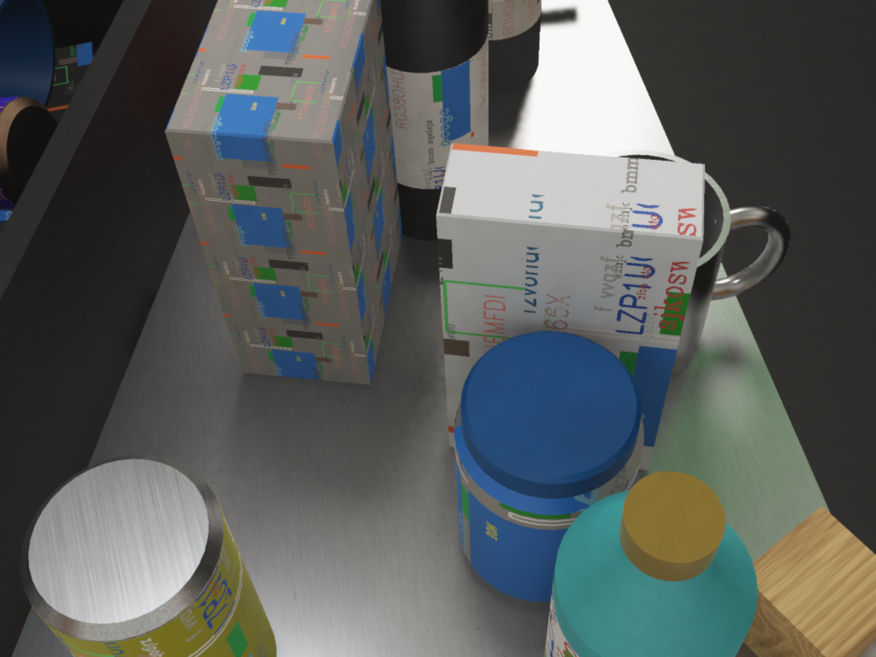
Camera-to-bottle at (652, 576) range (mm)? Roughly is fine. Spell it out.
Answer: Three hundred twenty-eight millimetres.
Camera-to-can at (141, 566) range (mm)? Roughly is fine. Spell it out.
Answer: Three hundred fifty-one millimetres.
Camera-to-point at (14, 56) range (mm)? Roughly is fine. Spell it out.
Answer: Six hundred twelve millimetres.
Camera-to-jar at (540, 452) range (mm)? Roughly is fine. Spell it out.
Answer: Three hundred eighty-eight millimetres.
